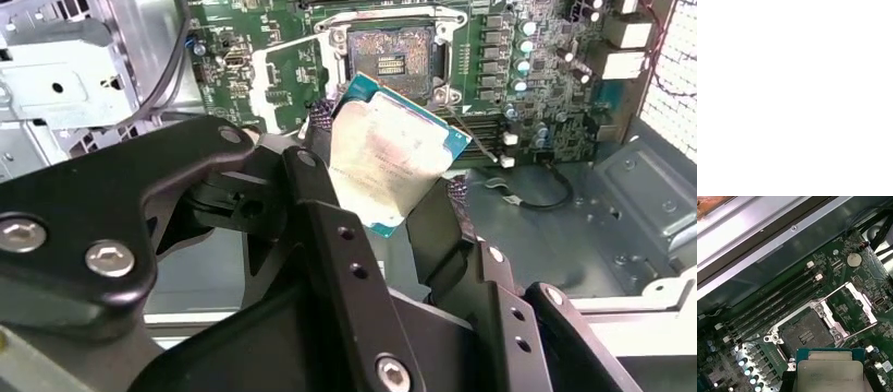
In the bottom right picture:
What's the range from the camera to the cpu cover near (x=851, y=308) in mm? Use a full sentence.
The cpu cover near (x=851, y=308) lies at roughly 328 mm from the camera.
Tell me the distance from the viewpoint to the spot at pixel (x=788, y=316). Use mm. Use a full sentence.
The range from the camera to the spot at pixel (x=788, y=316) is 335 mm.
Is the camera more than 590 mm away from the spot at pixel (x=809, y=244)? True or false?
False
